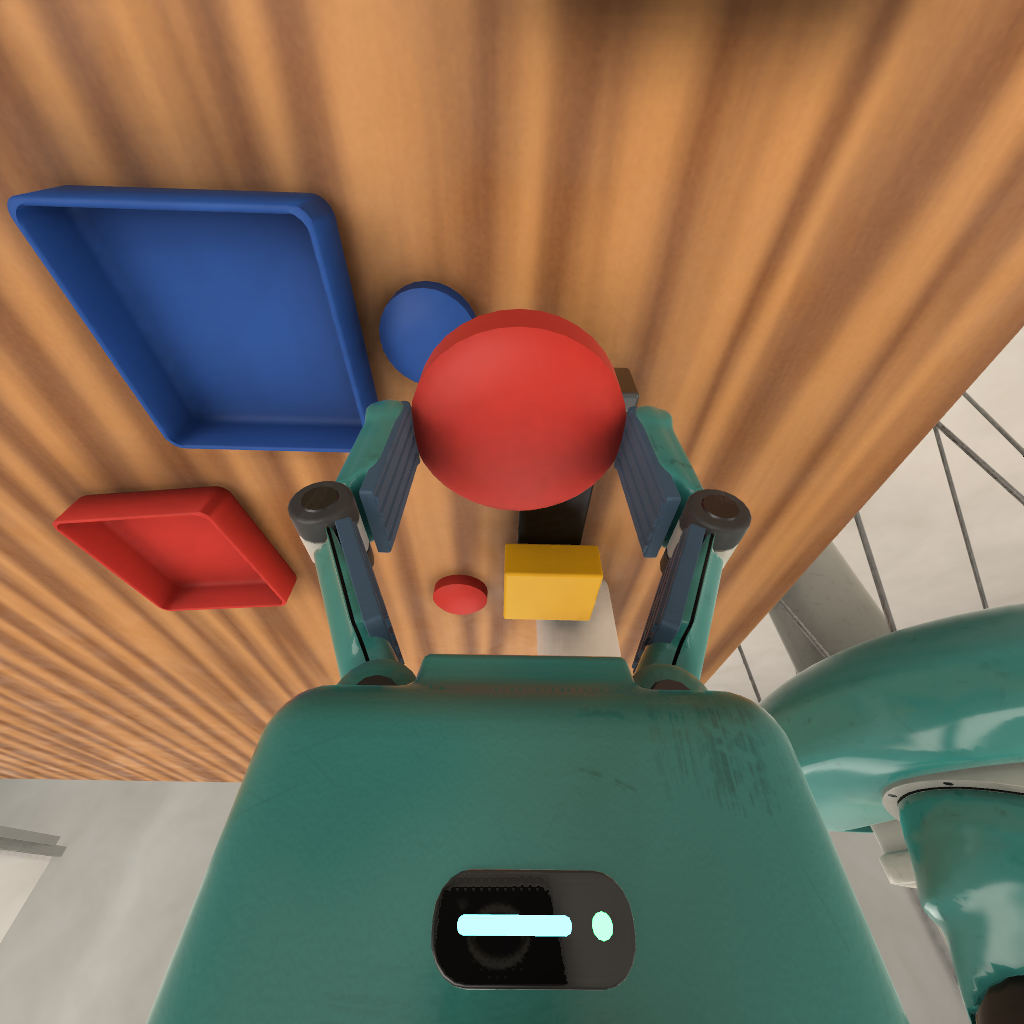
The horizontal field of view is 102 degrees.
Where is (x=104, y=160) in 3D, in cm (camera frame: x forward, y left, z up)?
(16.1, 16.0, 13.8)

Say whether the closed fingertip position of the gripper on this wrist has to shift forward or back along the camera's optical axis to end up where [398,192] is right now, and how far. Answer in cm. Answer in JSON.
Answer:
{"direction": "forward", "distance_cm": 3.3}

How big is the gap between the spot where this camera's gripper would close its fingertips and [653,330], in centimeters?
12.2

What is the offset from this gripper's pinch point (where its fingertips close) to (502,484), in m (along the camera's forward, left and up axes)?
(0.009, 0.005, -0.011)

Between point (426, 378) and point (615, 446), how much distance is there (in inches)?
2.55

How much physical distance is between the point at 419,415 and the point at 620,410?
2.51 inches

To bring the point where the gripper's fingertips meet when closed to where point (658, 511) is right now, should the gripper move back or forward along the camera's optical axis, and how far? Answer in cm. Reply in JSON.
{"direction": "back", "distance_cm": 2.6}

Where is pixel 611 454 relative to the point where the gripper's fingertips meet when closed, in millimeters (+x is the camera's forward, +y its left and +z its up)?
(5, -32, -1)

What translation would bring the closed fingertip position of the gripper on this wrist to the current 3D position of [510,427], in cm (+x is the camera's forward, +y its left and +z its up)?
(-0.7, 0.3, 0.6)

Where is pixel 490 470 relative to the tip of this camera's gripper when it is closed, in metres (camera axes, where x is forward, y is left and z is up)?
(0.005, 0.009, -0.006)

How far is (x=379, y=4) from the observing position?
133 millimetres

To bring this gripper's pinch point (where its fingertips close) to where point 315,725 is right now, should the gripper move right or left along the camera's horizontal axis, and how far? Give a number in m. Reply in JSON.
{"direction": "left", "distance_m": 0.027}

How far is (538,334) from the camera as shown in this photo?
0.375 feet

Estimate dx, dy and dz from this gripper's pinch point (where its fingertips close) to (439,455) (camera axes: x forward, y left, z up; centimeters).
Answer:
(0.4, 2.7, -0.1)

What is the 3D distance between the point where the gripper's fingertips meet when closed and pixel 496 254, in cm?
10.6

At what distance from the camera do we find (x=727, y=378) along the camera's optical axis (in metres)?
0.224

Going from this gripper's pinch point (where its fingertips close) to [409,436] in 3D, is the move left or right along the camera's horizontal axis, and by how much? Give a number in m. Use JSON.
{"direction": "left", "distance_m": 0.035}

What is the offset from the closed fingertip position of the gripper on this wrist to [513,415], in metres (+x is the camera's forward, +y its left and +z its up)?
(-0.010, 0.002, 0.009)

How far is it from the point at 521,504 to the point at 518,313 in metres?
0.065

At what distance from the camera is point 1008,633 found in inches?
12.63
